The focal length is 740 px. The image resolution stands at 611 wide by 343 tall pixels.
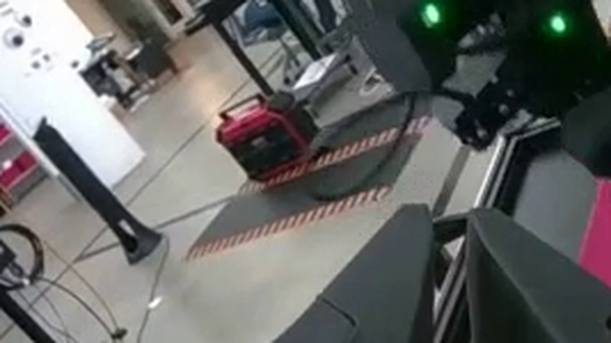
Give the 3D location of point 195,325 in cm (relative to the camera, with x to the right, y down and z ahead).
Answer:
(-44.9, 64.2, 324.7)

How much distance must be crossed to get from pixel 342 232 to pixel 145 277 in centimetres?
149.4

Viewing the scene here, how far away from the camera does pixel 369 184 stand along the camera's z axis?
3.27m

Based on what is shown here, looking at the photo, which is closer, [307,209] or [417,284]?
[417,284]

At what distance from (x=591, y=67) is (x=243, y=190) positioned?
390.8cm

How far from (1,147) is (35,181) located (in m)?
0.34

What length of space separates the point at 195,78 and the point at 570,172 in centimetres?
556.0

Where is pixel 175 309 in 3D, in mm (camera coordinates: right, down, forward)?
(-580, 622, 3518)

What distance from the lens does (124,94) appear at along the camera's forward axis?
5764mm

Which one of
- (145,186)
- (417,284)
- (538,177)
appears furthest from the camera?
(145,186)

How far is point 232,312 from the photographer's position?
122.80 inches

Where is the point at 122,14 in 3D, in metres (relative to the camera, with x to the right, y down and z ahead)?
(-1.394, -1.215, 5.798)

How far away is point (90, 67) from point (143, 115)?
59.8 centimetres

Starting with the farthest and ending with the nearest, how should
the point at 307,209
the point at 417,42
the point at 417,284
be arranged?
the point at 307,209 > the point at 417,42 > the point at 417,284

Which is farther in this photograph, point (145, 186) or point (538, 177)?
point (145, 186)

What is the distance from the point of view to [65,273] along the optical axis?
4.76m

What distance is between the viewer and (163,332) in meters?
3.39

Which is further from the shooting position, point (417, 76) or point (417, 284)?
point (417, 76)

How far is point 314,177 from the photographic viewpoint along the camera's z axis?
3.76 m

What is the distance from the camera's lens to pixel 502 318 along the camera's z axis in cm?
8.1

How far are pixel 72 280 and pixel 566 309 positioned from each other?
4898 millimetres

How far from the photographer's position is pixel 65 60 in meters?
5.29

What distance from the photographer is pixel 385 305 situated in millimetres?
73
